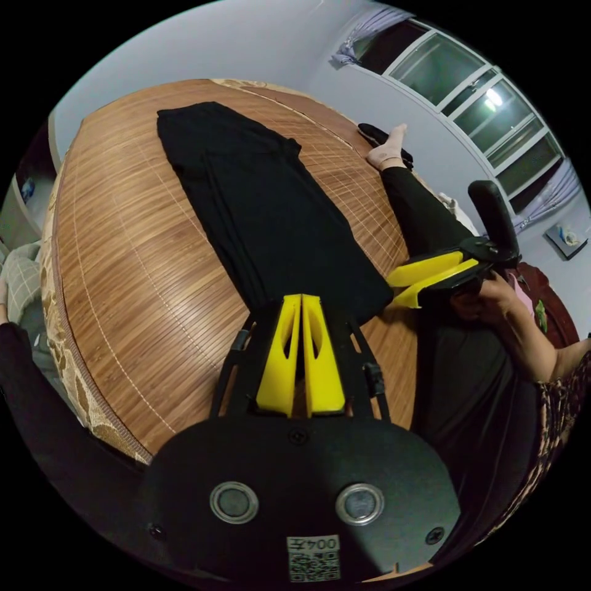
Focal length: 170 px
Is the surface at [407, 181] nearer the camera than the surface at [295, 194] is? Answer yes or no.
No
Is the surface at [171, 388] nearer the camera than the surface at [168, 308] is? Answer yes or no.
Yes
Is the surface at [396, 257] nearer the camera than the surface at [359, 273] is? Answer yes or no.
No
Need depth of the surface at [242, 440] from the camera. [millimetres] Number only.
44
The surface at [396, 257] to the surface at [295, 194], how far (millimetres)? Number only.
249
Measure the straight-line distance from the surface at [242, 440] to the surface at [407, 181]. [millimetres] Number only.
647
